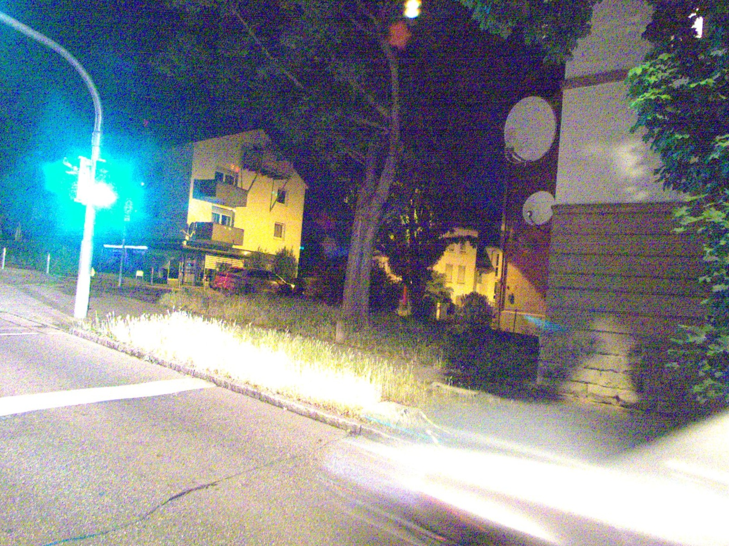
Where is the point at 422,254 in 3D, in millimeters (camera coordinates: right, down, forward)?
(3033, -941, 23354)

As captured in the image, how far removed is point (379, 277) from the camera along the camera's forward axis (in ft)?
69.5

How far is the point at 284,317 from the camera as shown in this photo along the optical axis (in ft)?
39.7

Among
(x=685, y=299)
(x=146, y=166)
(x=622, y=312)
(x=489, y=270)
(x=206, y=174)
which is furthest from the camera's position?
(x=489, y=270)

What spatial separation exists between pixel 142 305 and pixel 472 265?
3353cm

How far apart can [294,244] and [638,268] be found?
3327 centimetres

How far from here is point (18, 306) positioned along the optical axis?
10473 mm

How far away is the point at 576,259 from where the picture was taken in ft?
22.9

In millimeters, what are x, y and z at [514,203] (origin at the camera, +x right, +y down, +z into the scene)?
(7465, -3338, 22059)

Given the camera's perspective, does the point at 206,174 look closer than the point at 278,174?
Yes

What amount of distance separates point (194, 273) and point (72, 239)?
13327mm

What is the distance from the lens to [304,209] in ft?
128

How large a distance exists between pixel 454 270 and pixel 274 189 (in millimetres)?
17484

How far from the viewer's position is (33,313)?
31.9 ft

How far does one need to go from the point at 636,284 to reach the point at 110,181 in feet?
32.6

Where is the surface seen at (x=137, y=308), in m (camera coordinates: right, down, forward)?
(-5.87, 0.90, 11.99)

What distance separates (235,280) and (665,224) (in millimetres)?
18785

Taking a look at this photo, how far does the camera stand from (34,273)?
20.8 meters

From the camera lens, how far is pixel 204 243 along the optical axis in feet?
102

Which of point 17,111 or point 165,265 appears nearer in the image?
point 17,111

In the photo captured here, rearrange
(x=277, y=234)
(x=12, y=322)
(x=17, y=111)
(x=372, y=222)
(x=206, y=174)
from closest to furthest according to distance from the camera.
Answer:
1. (x=12, y=322)
2. (x=372, y=222)
3. (x=17, y=111)
4. (x=206, y=174)
5. (x=277, y=234)

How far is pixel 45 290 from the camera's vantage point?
13.7 meters

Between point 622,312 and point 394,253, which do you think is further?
point 394,253
